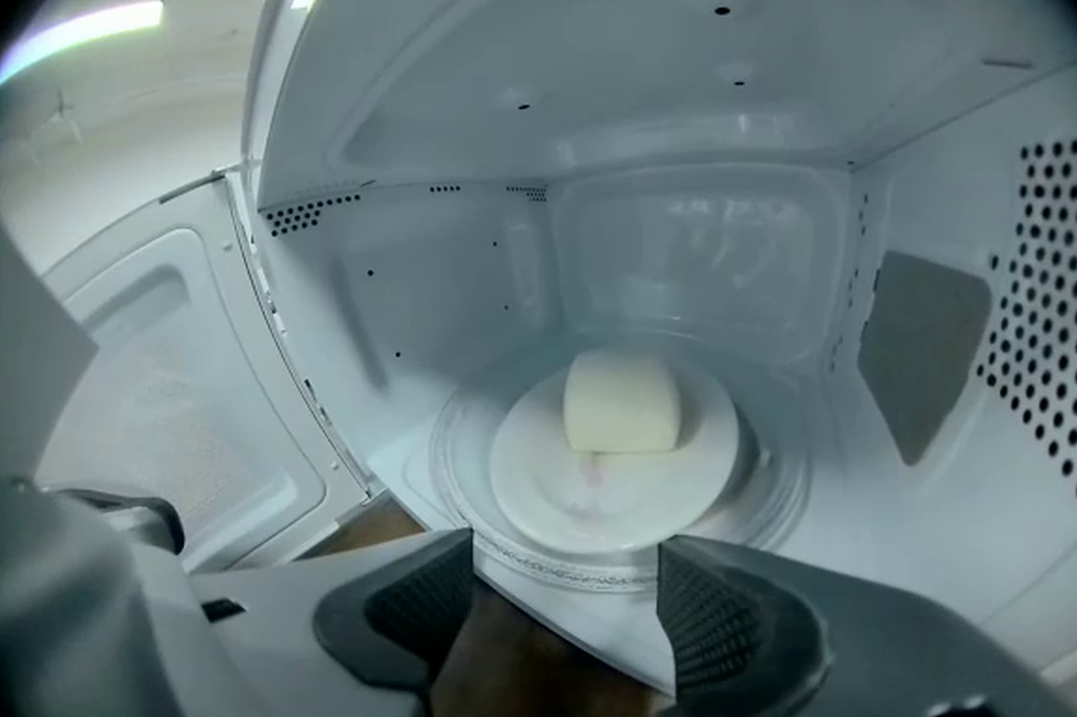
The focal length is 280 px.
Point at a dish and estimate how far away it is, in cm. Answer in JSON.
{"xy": [537, 479], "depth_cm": 14.7}
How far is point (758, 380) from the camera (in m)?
0.210
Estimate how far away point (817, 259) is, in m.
0.172
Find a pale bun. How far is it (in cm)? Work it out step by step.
Location: (623, 400)
Endpoints: (563, 402), (680, 402)
Size in the image = 680 - 563 = 117 px
Real size: about 5.8 cm
Distance from the camera = focal length * real size / size in the image = 280 * 5.8 / 117 = 13.9 cm
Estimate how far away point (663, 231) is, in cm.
23.7
